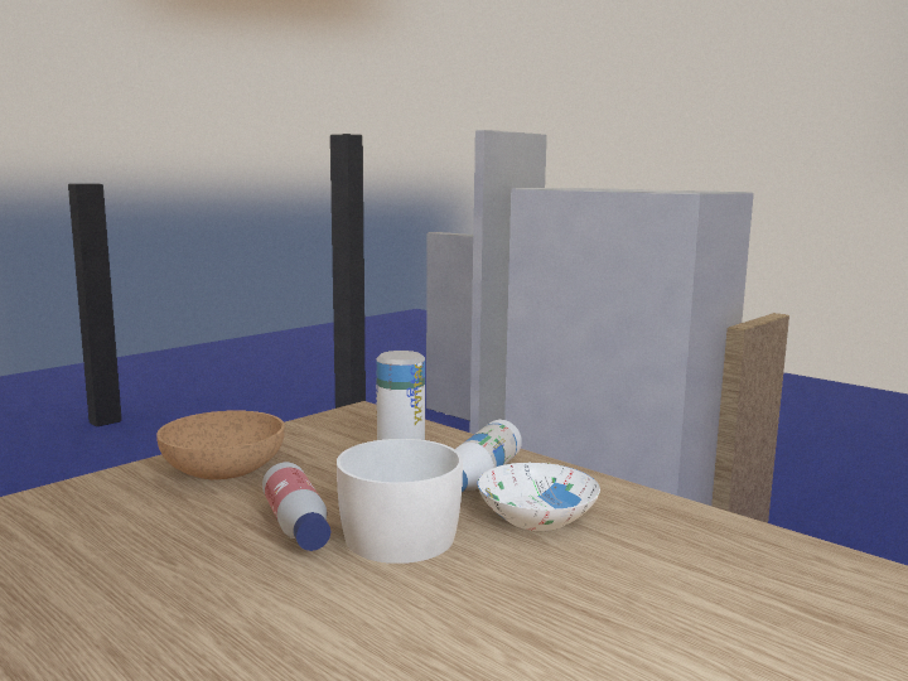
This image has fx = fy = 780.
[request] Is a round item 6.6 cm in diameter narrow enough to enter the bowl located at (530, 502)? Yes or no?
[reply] yes
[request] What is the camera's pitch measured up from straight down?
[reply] 78 deg
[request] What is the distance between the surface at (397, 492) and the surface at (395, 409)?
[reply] 19.4 cm
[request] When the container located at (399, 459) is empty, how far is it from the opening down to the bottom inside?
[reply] 6.7 cm
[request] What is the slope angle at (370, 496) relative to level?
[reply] 89 deg
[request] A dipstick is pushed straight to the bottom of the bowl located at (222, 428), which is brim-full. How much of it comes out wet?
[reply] 4.2 cm
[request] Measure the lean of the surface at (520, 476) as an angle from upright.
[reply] 35 deg
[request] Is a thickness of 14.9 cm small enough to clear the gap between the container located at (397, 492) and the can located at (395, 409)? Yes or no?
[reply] no
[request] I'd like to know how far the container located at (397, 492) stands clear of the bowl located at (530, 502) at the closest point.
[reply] 2.5 cm
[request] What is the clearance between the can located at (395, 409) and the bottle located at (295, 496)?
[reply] 9.6 cm
